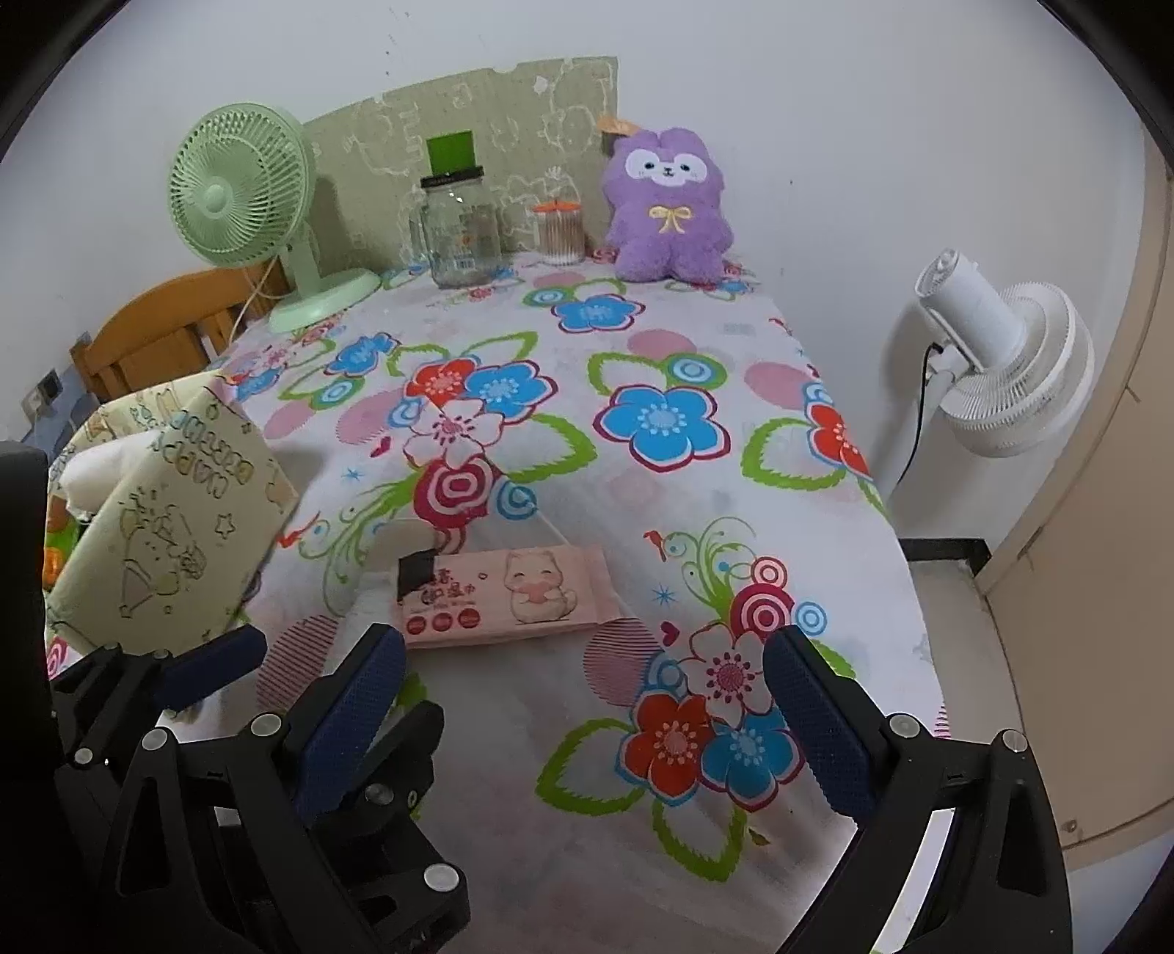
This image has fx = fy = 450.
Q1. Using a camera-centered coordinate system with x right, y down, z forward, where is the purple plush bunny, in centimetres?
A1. 8.3, -33.6, 38.4

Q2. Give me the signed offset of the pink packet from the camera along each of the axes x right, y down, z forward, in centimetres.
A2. -3.6, 3.6, 17.4

